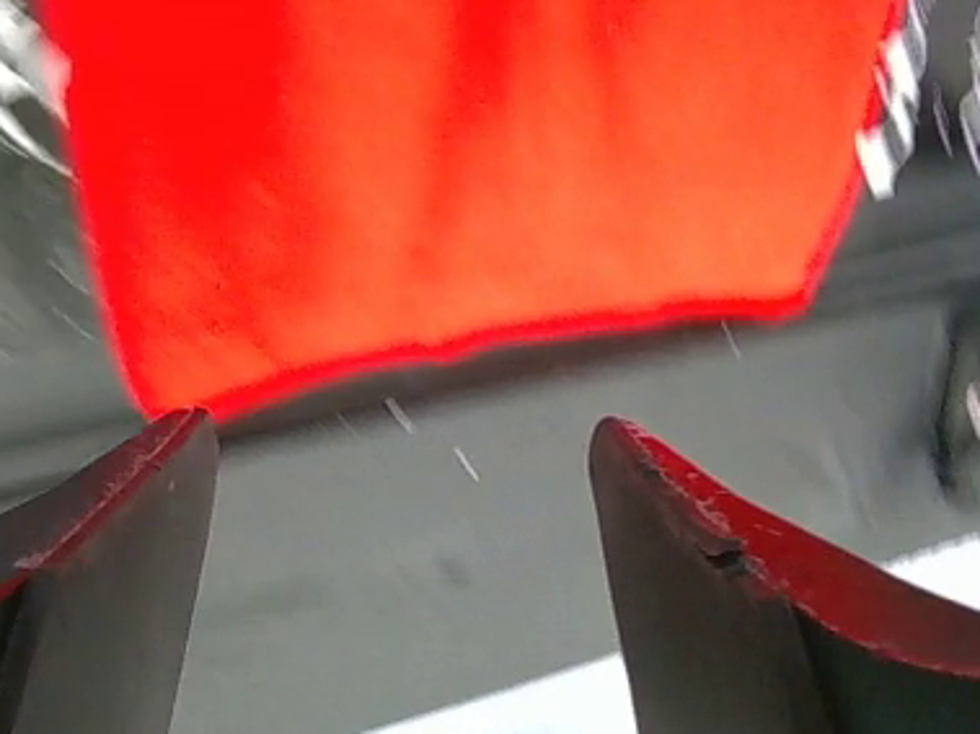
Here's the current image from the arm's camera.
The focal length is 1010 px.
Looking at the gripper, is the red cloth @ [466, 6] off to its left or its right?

Right

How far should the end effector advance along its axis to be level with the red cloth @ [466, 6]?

0.136 m

